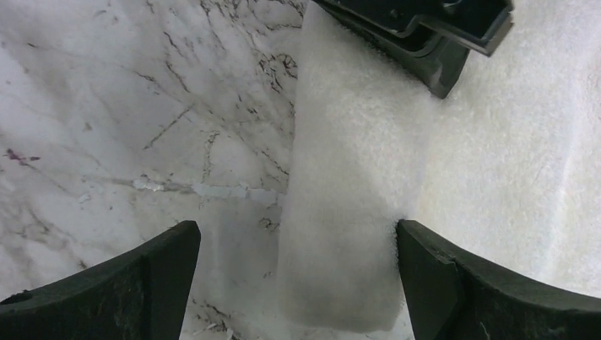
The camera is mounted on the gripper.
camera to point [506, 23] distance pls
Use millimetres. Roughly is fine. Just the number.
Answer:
78
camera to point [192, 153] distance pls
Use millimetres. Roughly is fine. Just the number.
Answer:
177
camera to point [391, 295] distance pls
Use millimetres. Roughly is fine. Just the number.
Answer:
154
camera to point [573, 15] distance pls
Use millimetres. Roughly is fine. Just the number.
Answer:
165
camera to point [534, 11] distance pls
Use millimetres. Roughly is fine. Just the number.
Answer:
166
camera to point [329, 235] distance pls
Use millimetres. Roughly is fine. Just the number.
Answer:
151
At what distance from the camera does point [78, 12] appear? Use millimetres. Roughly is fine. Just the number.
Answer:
173
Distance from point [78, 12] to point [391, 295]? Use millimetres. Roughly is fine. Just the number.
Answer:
191
